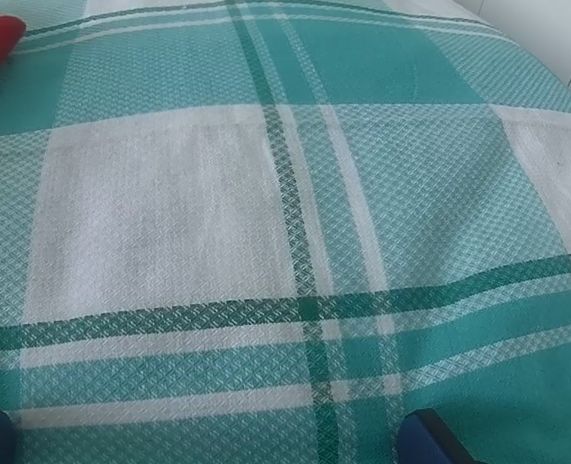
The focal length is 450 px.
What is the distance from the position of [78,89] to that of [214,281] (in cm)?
10.2

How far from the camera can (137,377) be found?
9.2 centimetres

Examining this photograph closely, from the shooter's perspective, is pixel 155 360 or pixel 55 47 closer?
pixel 155 360

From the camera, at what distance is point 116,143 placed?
0.14 metres

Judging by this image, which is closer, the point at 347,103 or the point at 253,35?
the point at 347,103

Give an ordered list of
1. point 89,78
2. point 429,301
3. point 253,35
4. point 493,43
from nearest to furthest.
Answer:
point 429,301, point 89,78, point 253,35, point 493,43

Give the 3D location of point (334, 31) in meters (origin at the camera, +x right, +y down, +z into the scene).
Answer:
(0.026, -0.095, 0.201)

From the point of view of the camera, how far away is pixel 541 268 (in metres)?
0.13

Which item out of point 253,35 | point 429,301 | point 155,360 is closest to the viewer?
point 155,360

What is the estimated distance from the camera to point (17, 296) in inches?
3.92

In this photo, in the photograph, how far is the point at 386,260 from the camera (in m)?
0.12

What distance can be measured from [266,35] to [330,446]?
168 mm

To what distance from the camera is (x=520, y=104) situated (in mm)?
183

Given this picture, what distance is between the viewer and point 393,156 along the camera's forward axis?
148 millimetres

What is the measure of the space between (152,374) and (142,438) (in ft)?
0.05

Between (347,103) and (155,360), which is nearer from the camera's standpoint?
(155,360)

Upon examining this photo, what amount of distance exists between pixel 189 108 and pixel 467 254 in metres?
0.10

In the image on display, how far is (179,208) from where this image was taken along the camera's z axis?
4.89 inches

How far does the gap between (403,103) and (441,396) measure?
0.11 m

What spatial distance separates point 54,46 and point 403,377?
195 mm

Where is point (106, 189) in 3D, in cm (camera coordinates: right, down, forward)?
(-5.2, -1.3, 12.5)

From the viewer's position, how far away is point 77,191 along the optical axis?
4.86 inches

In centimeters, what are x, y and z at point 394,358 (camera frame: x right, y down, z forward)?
(2.8, 3.0, 10.7)
